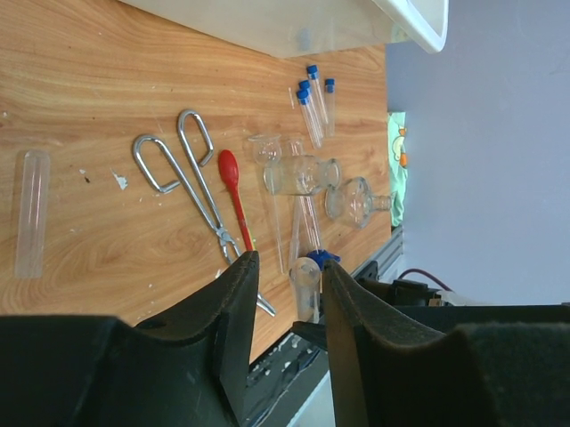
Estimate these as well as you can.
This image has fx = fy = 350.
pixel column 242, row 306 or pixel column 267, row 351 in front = pixel column 242, row 306
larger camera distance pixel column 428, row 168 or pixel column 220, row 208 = pixel column 428, row 168
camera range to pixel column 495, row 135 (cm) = 72.5
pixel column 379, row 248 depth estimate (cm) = 74.8
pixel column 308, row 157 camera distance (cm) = 38.2
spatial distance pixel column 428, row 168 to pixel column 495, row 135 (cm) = 15.2
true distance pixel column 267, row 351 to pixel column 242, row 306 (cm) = 35.5
